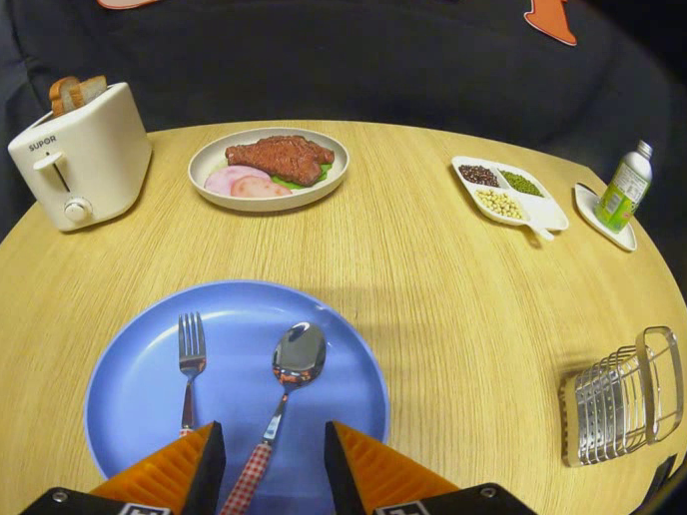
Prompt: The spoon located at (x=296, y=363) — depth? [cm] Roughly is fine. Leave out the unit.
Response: 21

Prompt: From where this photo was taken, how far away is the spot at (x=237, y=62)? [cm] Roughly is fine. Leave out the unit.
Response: 53

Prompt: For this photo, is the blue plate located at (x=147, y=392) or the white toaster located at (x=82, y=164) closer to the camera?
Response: blue plate

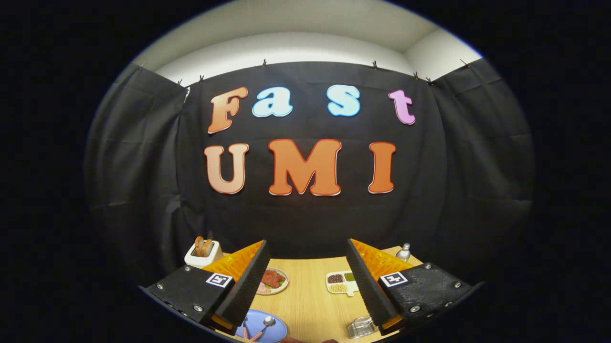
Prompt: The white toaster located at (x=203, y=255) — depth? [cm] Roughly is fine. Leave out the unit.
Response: 41

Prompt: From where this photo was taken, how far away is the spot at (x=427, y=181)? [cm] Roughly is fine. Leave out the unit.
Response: 73

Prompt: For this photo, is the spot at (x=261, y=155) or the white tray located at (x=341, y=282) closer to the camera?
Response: white tray located at (x=341, y=282)

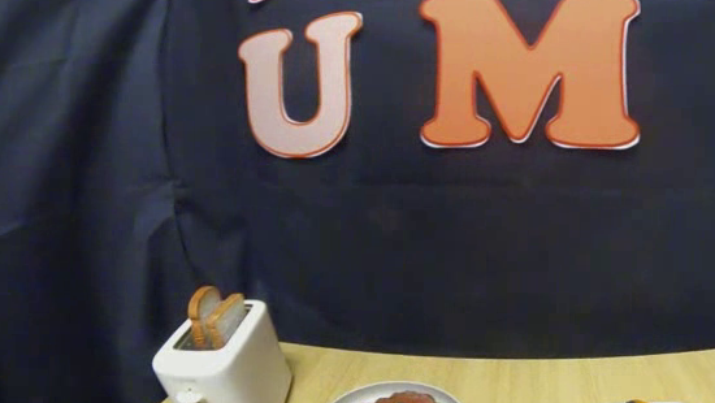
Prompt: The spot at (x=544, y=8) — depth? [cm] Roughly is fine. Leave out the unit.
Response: 56

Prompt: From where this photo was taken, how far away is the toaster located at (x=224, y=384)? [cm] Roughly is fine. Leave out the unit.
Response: 45

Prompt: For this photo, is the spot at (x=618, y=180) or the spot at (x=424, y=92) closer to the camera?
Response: spot at (x=618, y=180)

